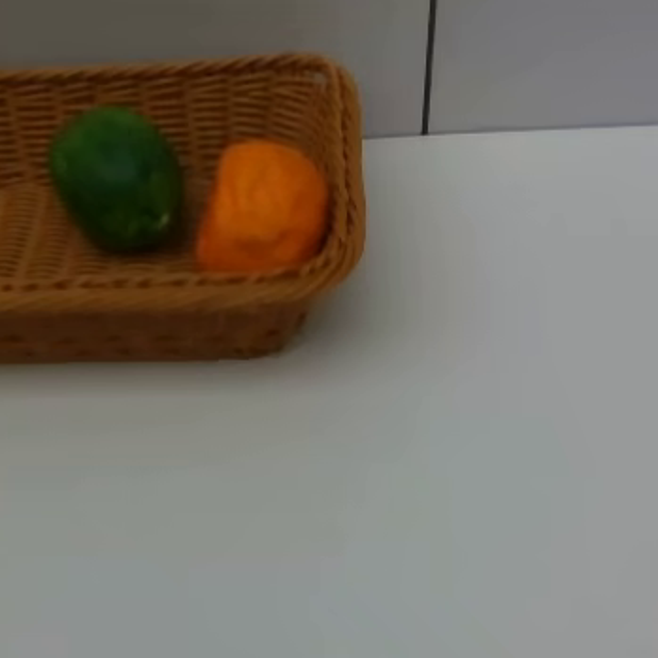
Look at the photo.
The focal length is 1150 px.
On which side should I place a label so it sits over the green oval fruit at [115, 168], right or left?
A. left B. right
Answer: A. left
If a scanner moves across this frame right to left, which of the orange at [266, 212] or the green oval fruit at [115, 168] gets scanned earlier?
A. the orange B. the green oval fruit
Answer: A. the orange
